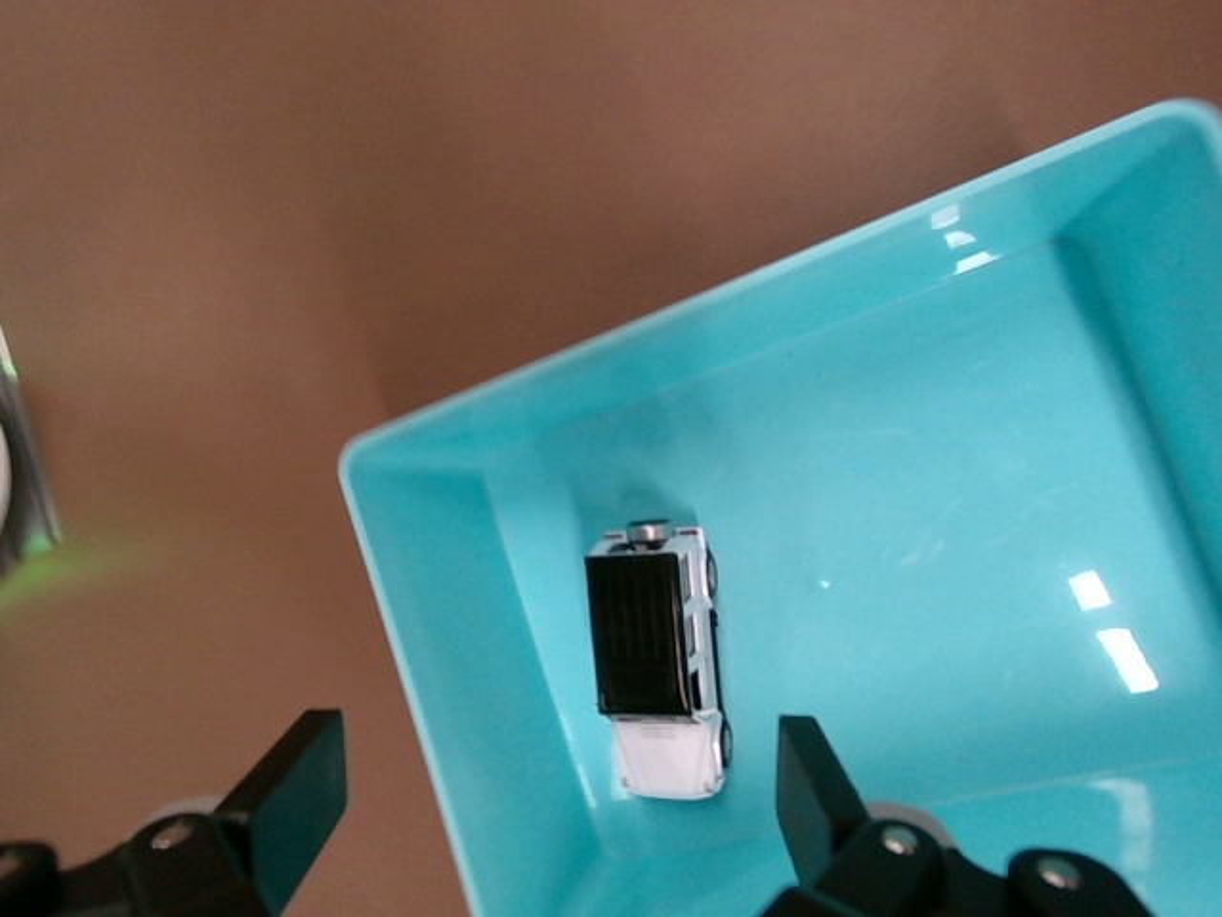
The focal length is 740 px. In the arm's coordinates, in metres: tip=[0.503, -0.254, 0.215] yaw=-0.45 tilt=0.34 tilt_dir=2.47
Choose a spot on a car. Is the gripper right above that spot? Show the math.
Car: pixel (652, 572)
Spot straight below the gripper: (730, 563)
Offset right in the picture ~ -0.025 m
Offset up in the picture ~ 0.004 m
Picture right, in the arm's axes = (cos(yaw), sin(yaw)) = (cos(-0.45), sin(-0.45)) = (0.900, -0.435)
Picture up, in the arm's axes = (-sin(yaw), cos(yaw)) = (0.435, 0.900)
Move = offset right * picture right + offset up * picture up = -0.025 * (0.900, -0.435) + 0.004 * (0.435, 0.900) = (-0.021, 0.014) m
Target = tip + move = (0.503, -0.254) + (-0.021, 0.014) = (0.482, -0.240) m
Length of the move = sqrt((-0.021)**2 + 0.014**2) = 0.025 m
Lined up (within 0.02 m)? 0.025 >= 0.02, so no
